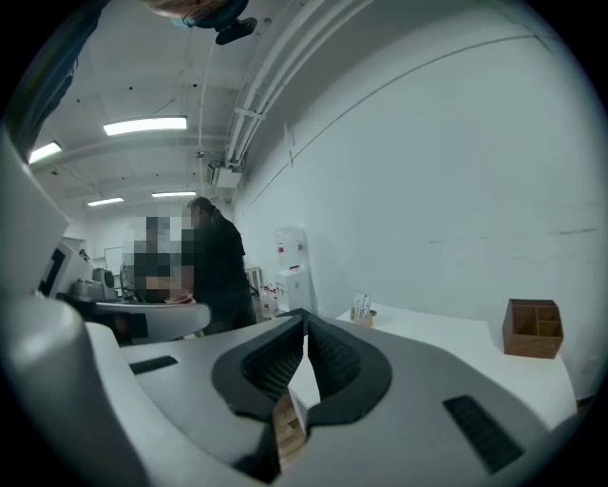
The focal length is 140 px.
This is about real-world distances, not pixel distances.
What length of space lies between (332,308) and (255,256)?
2.345 meters

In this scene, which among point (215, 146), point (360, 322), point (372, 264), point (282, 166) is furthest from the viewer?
point (215, 146)

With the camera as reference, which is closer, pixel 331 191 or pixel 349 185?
pixel 349 185

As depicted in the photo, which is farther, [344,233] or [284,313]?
[284,313]

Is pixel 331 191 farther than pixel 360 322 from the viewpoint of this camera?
Yes

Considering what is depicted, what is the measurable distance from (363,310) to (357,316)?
44 millimetres

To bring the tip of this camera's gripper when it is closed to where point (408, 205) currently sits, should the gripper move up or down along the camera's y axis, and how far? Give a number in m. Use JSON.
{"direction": "up", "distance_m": 0.267}

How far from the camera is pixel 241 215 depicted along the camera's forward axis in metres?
3.783

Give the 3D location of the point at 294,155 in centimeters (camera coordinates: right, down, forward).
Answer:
(-12.6, -102.2, 150.6)

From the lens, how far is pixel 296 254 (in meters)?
1.497

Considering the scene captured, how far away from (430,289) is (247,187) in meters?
3.613

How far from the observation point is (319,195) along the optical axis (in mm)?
1272

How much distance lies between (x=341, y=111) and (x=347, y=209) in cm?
84.5

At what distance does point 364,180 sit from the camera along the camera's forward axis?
90.1 centimetres

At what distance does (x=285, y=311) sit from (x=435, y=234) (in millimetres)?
1429

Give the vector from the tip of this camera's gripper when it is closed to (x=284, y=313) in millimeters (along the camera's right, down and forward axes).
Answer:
(-205, 635, 1229)

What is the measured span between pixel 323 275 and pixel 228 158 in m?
2.528

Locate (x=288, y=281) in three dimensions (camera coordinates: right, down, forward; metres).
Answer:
(-0.171, 0.360, 1.364)

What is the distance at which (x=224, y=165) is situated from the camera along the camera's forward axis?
2545 mm

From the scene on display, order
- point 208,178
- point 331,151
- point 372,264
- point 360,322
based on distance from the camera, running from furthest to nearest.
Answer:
point 208,178 > point 331,151 > point 372,264 > point 360,322

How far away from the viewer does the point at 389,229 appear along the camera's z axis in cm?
81.2

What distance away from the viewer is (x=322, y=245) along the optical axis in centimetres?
131.8

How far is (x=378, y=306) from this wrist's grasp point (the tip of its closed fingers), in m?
0.756

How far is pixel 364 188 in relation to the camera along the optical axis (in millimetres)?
911

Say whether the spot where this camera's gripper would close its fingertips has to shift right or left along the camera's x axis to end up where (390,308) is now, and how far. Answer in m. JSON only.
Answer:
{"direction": "right", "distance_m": 0.441}

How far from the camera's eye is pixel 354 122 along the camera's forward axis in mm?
857

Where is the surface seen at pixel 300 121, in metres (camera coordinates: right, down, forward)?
(-0.060, -1.403, 1.350)
